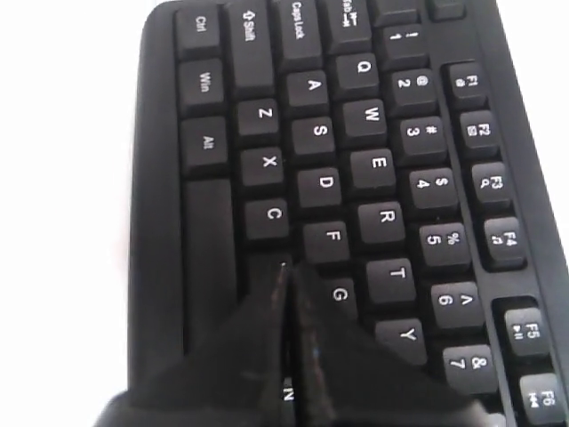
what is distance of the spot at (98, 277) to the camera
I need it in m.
0.164 meters.
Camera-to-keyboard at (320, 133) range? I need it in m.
0.156 meters.
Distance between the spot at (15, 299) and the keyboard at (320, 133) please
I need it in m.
0.127 meters.
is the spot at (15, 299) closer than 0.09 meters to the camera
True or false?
False.
